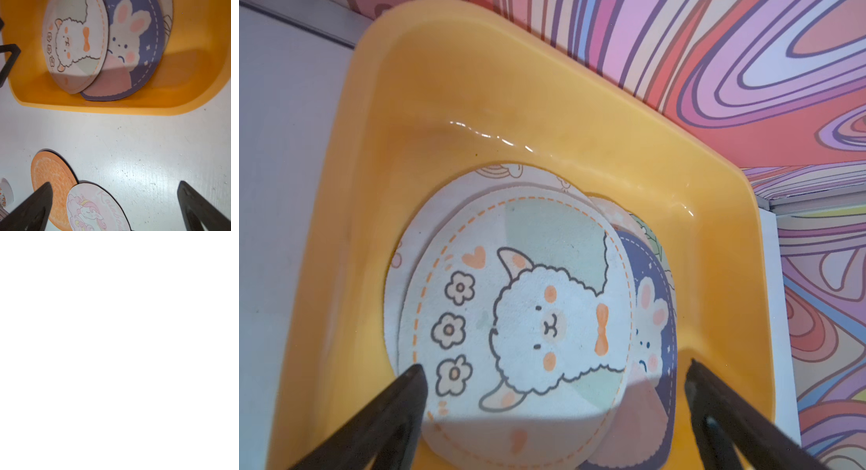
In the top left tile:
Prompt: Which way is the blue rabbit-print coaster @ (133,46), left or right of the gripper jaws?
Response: right

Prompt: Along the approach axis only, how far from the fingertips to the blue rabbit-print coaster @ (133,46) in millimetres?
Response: 161 mm

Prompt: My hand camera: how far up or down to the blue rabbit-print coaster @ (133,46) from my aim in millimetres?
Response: 88 mm up

